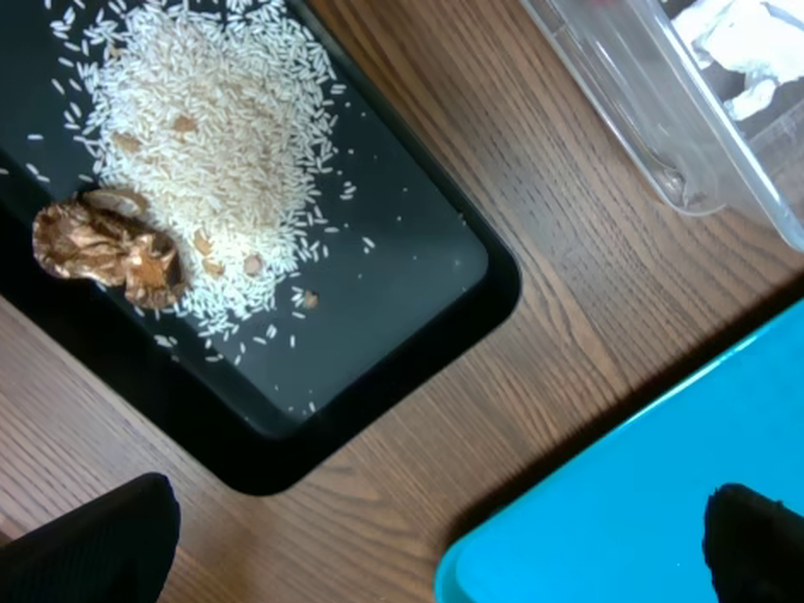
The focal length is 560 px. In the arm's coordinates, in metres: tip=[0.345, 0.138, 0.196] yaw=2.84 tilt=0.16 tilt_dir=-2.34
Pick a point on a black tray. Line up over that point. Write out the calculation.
Black tray: pixel (417, 298)
Where the gripper would land: (416, 253)
Error right in the image ≈ 0.000 m
Error up in the image ≈ -0.024 m
Image right, in the arm's axes = (cos(yaw), sin(yaw)) = (cos(2.84), sin(2.84)) = (-0.955, 0.297)
Image up, in the arm's axes = (-sin(yaw), cos(yaw)) = (-0.297, -0.955)
Move = error right × image right + error up × image up = 0.000 × (-0.955, 0.297) + (-0.024) × (-0.297, -0.955) = (0.007, 0.023) m
Target = tip + move = (0.345, 0.138) + (0.007, 0.023) = (0.352, 0.161) m
Length of the move = √(0.007² + 0.023²) = 0.024 m
Already lined up (within 0.02 m)? 0.024 ≥ 0.02, so no
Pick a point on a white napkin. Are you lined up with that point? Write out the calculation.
White napkin: pixel (774, 40)
Where the gripper would land: (416, 253)
Error right in the image ≈ 0.147 m
Error up in the image ≈ 0.099 m
Image right, in the arm's axes = (cos(yaw), sin(yaw)) = (cos(2.84), sin(2.84)) = (-0.955, 0.297)
Image up, in the arm's axes = (-sin(yaw), cos(yaw)) = (-0.297, -0.955)
Move = error right × image right + error up × image up = 0.147 × (-0.955, 0.297) + 0.099 × (-0.297, -0.955) = (-0.170, -0.051) m
Target = tip + move = (0.345, 0.138) + (-0.170, -0.051) = (0.175, 0.087) m
Length of the move = √((-0.170)² + (-0.051)²) = 0.177 m
Lined up (within 0.02 m)? 0.177 ≥ 0.02, so no
